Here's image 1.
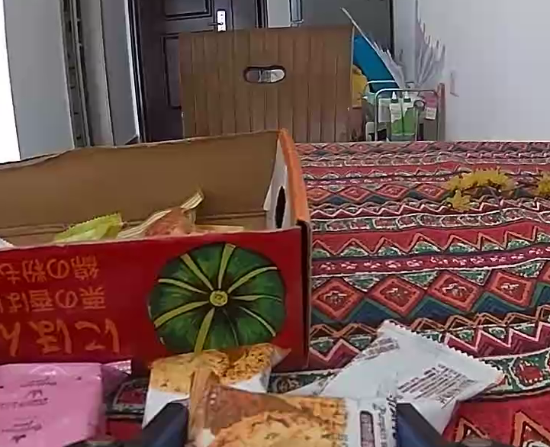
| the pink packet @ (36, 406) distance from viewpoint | 0.198 metres |
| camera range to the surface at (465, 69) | 1.770 metres |
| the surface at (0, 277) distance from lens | 0.227 metres |
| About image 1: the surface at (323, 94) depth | 1.244 metres |
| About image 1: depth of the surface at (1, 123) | 2.706 metres |
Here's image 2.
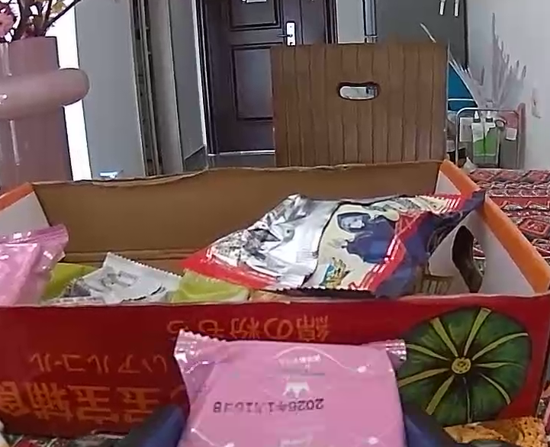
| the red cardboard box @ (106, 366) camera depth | 0.210 metres |
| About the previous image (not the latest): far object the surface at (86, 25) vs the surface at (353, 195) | The surface at (86, 25) |
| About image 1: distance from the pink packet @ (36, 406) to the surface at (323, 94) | 1.123 metres |
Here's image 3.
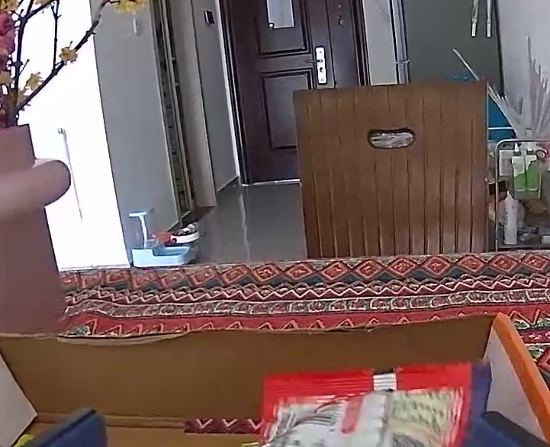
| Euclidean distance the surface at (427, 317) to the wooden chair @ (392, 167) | 0.690 metres |
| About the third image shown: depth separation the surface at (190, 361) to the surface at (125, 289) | 0.278 metres |
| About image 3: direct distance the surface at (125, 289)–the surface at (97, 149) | 2.321 metres |
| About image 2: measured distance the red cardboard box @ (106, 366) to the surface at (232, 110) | 4.818 metres |
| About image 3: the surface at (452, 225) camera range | 1.091 metres |
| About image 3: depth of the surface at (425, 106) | 1.088 metres |
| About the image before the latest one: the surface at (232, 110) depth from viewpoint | 4.903 metres |
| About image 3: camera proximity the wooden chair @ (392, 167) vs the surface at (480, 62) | The wooden chair @ (392, 167) |
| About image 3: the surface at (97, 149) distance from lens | 2.761 metres |
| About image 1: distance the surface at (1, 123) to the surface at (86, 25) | 1.367 metres |
